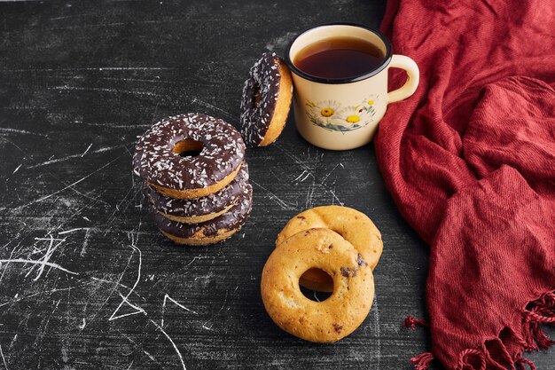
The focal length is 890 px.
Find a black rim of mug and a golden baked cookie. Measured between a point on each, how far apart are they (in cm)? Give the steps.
Black rim of mug: at (346, 79), depth ≈ 66.4 cm
Golden baked cookie: at (308, 310), depth ≈ 58.5 cm
Gap across the image ≈ 16.3 cm
Depth gap = 66.4 - 58.5 = 7.9 cm
Total distance = sqrt(gap across the image^2 + depth gap^2) = sqrt(16.3^2 + 7.9^2) = 18.1 cm
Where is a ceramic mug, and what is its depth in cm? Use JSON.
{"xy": [346, 92], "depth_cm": 67.4}
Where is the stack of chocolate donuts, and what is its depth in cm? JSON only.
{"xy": [194, 178], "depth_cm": 60.8}
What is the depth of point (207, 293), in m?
0.63
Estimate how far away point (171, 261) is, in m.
0.65
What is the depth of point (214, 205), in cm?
63.0
